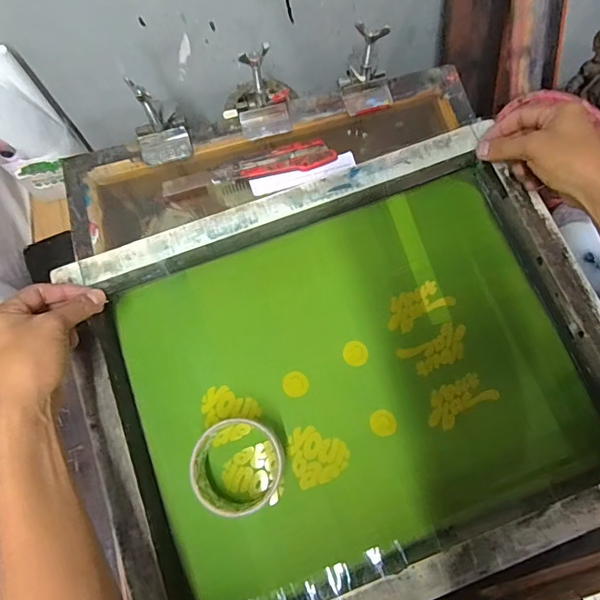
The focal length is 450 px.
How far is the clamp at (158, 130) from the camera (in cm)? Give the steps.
Edges: (129, 78), (150, 166)
Physical span across the view ≈ 10.2 cm
Span in the image = √((150 - 129)² + (166 - 78)²) = 90 px
Distance = focal length · physical span / span in the image = 450 · 10.2 / 90 = 51.0 cm
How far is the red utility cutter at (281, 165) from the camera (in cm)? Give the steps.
Edges: (211, 172), (336, 153)
Physical span across the view ≈ 14.9 cm
Span in the image = √((336 - 211)² + (172 - 153)²) = 126 px
Distance = focal length · physical span / span in the image = 450 · 14.9 / 126 = 53.2 cm
